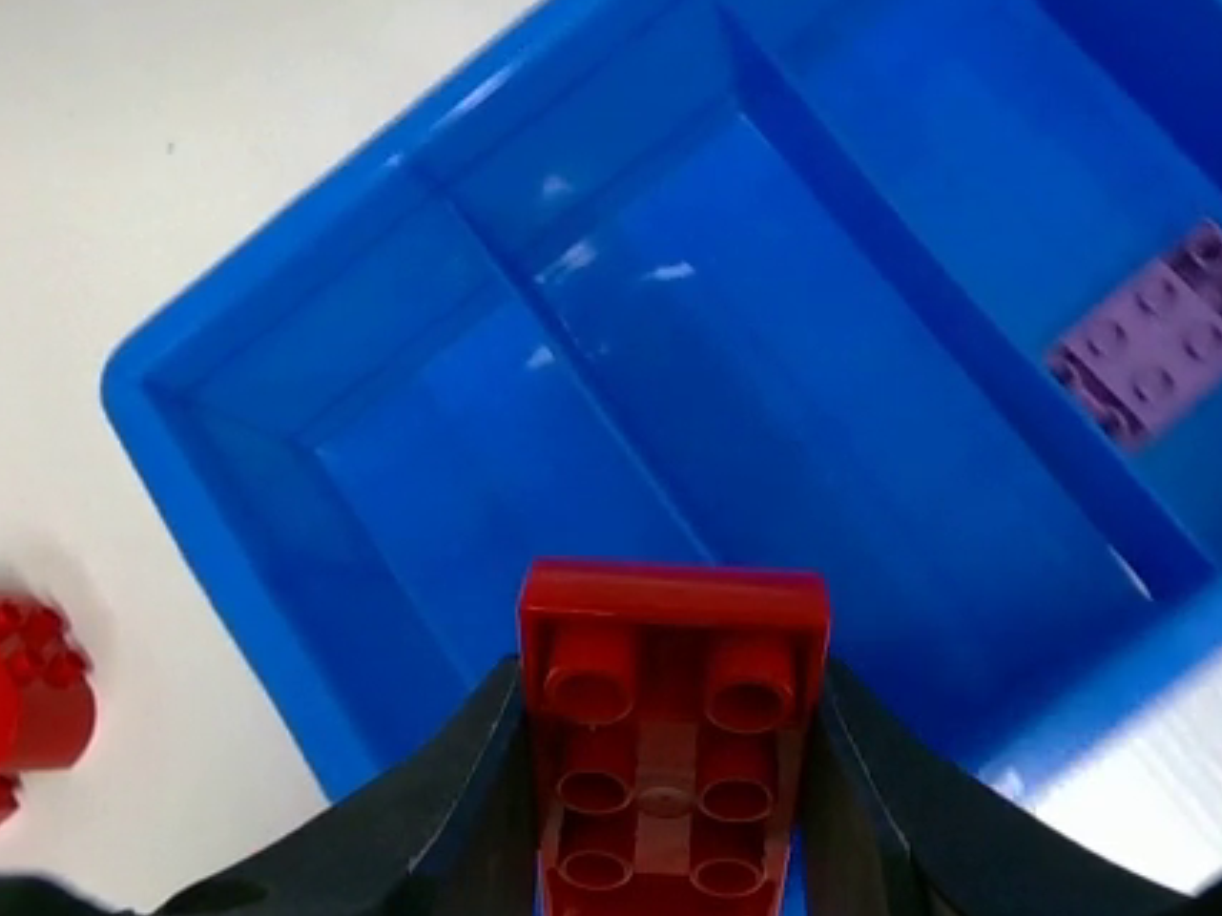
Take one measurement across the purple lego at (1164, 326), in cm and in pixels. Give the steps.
Actual span ≈ 3.3 cm
Edges: (1126, 284), (1218, 386)
Span in the image = √((1218 − 1126)² + (386 − 284)²) = 137 px
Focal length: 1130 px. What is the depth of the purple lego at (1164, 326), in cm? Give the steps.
Depth = focal length × actual span ÷ span in the image = 1130 × 3.3 ÷ 137 = 27.2 cm
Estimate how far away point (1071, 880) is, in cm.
7.9
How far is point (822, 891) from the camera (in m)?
0.117
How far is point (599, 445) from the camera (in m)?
0.317
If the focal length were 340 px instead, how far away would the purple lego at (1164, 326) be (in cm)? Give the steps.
Depth = focal length × actual span ÷ span in the image = 340 × 3.3 ÷ 137 = 8.2 cm
